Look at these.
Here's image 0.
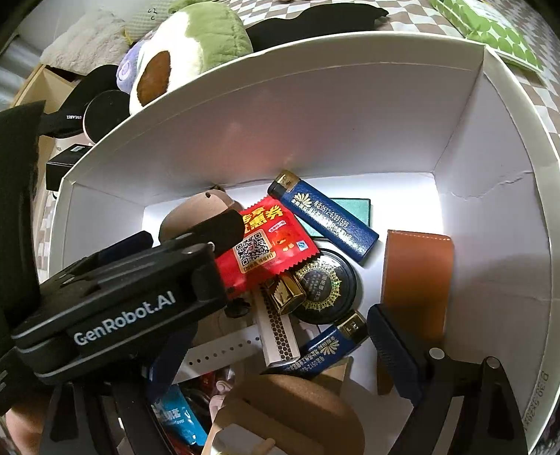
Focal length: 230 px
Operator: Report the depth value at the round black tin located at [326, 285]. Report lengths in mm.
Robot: 133 millimetres
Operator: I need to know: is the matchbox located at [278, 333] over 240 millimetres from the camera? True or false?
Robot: False
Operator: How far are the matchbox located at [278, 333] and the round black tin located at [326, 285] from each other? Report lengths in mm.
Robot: 41 millimetres
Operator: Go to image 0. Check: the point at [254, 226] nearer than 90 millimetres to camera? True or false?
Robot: False
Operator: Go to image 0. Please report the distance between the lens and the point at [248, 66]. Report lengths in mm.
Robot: 71 millimetres
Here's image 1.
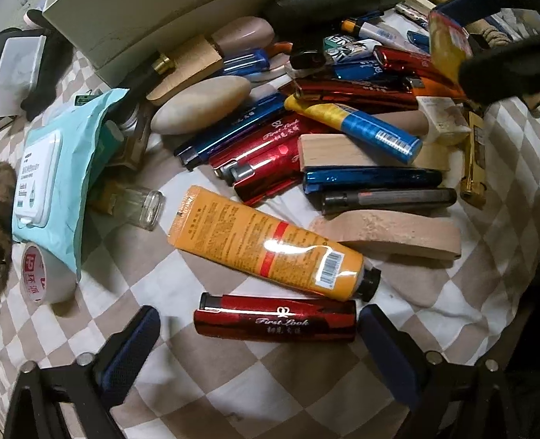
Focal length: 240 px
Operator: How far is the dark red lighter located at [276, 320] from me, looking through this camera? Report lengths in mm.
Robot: 105 millimetres
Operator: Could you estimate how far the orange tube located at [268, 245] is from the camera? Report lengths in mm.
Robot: 112 millimetres
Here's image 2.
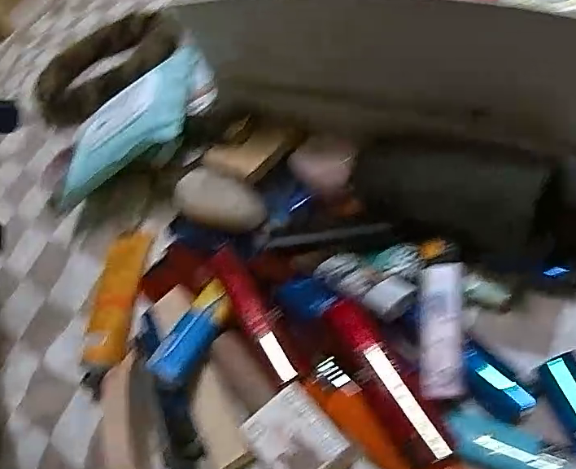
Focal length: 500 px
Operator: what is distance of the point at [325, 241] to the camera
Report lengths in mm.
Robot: 246 millimetres
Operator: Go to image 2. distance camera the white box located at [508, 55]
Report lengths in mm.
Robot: 177 millimetres
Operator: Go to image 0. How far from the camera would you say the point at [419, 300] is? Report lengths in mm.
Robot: 114 millimetres
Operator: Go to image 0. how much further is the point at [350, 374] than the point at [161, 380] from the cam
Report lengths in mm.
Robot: 71 millimetres
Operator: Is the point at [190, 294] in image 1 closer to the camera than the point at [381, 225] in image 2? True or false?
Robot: True
